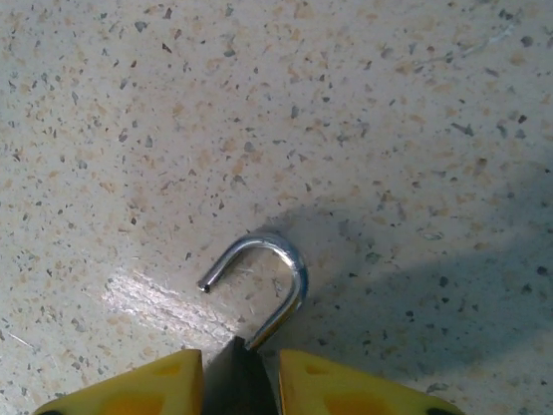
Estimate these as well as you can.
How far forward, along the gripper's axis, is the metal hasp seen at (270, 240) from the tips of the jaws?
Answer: 2.9cm
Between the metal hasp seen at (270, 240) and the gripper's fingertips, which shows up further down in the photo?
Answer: The gripper's fingertips
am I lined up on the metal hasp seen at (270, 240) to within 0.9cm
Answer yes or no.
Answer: No
